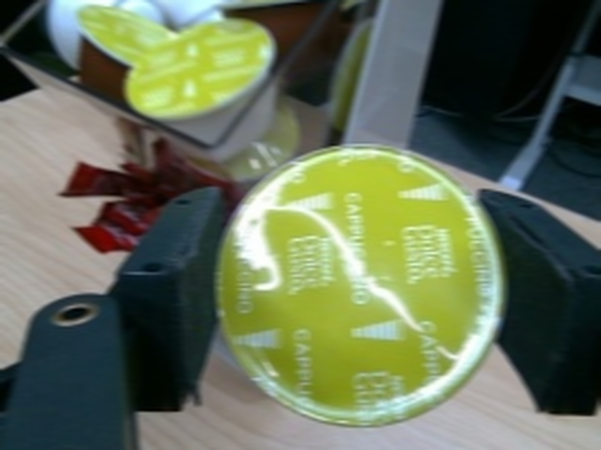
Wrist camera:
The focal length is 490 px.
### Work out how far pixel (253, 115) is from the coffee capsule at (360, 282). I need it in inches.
approx. 3.9 in

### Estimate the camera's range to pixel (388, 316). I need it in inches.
approx. 2.9 in

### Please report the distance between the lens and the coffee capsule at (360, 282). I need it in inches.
approx. 3.0 in

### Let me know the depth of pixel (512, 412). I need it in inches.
approx. 12.4 in

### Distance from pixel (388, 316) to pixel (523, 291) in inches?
approx. 1.0 in

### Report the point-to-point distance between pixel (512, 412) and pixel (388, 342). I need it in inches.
approx. 11.4 in

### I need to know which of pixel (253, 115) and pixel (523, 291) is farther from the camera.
pixel (253, 115)

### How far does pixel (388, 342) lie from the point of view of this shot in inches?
approx. 2.9 in

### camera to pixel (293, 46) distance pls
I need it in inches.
approx. 6.7 in

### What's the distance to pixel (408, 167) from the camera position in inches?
approx. 3.2 in

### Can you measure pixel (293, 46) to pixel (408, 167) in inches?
approx. 4.2 in

